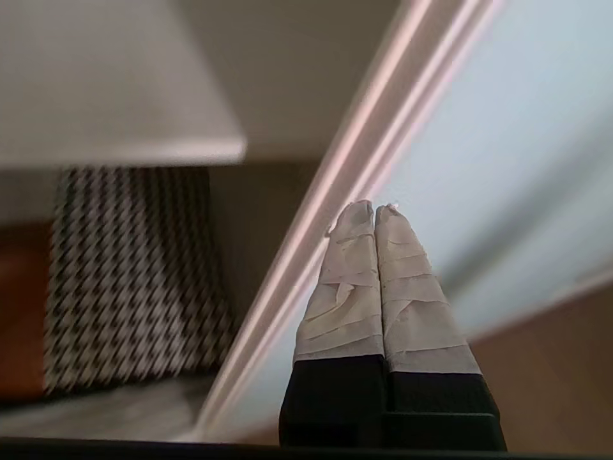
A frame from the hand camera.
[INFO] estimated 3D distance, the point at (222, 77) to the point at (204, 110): 5.1 centimetres
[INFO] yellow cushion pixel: No yellow cushion visible
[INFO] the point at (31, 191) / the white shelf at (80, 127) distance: 50.2 centimetres
